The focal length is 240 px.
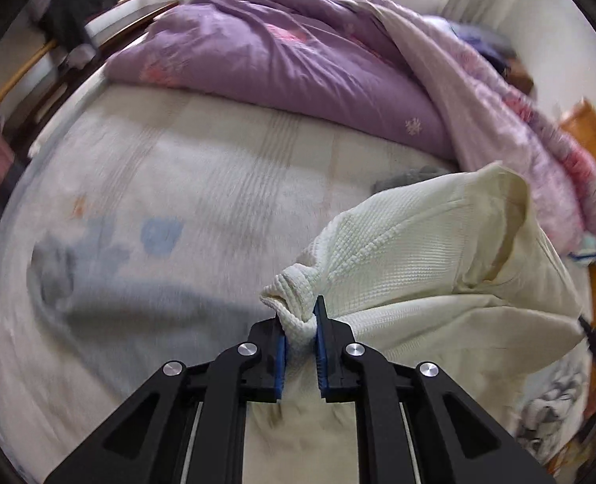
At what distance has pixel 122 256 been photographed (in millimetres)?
289

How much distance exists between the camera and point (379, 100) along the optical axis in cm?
42.0

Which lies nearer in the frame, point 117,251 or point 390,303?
point 390,303

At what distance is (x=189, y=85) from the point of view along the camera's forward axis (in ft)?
1.361

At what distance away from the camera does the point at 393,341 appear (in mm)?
174

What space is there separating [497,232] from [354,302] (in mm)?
172

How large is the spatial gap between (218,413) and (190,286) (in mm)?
262

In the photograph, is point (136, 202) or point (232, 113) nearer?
point (136, 202)

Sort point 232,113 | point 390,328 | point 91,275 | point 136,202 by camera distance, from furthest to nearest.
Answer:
1. point 232,113
2. point 136,202
3. point 91,275
4. point 390,328

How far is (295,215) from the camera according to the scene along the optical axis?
1.174 ft

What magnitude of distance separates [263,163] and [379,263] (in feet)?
0.921

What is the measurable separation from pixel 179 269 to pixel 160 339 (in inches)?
3.90

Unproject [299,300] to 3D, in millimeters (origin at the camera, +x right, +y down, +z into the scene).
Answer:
(1, 29, 119)

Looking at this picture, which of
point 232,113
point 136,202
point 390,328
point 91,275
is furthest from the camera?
point 232,113

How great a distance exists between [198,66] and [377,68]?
1.335 feet

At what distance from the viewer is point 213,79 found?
399 mm

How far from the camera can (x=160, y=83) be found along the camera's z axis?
0.410 meters

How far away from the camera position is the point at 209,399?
0.064m

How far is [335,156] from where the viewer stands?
0.419 m

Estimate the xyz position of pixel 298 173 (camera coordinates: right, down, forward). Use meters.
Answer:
(0.000, -0.112, 0.388)

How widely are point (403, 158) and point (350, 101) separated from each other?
163 millimetres

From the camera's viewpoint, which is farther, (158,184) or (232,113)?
(232,113)

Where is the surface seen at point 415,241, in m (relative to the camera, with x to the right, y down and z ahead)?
(0.098, 0.000, 0.186)
